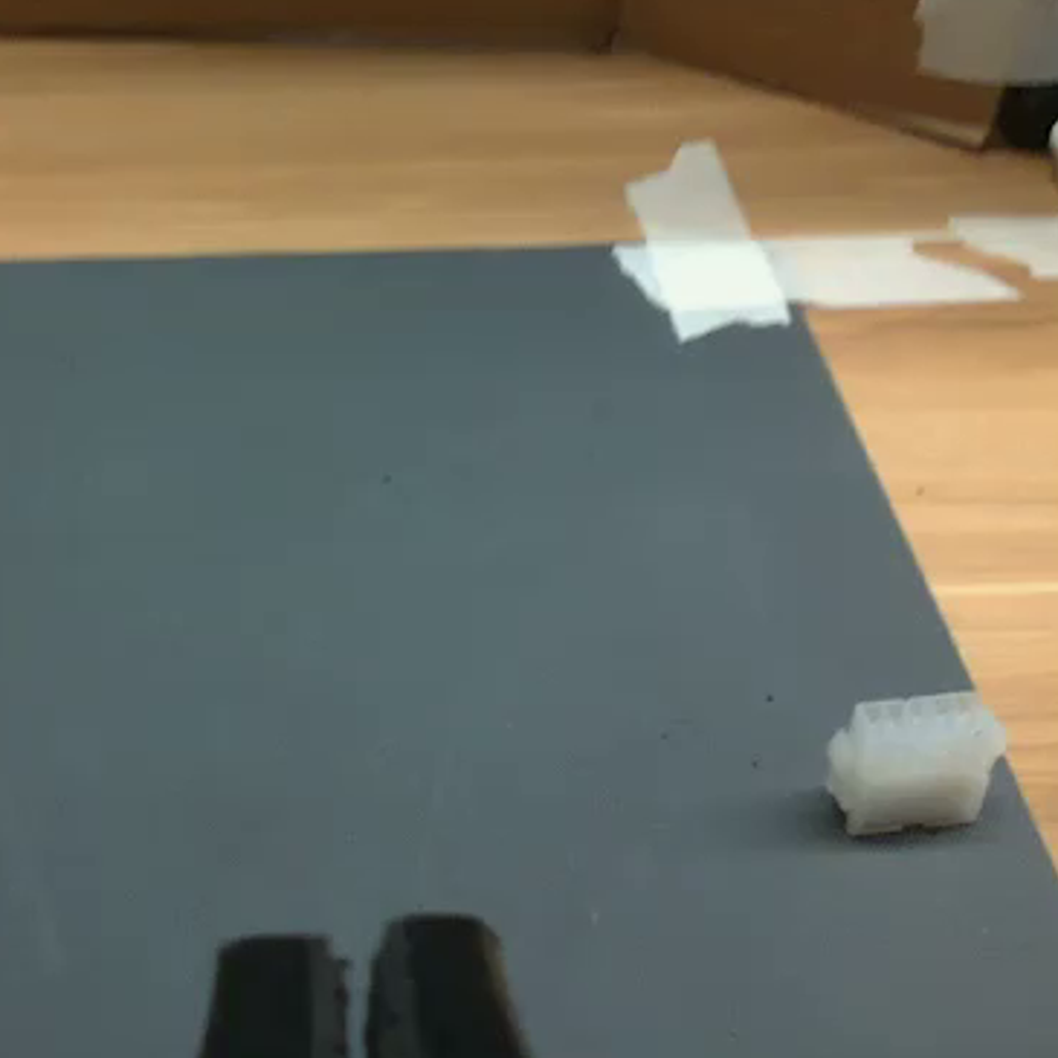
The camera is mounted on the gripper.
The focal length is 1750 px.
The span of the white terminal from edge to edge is 3 cm.
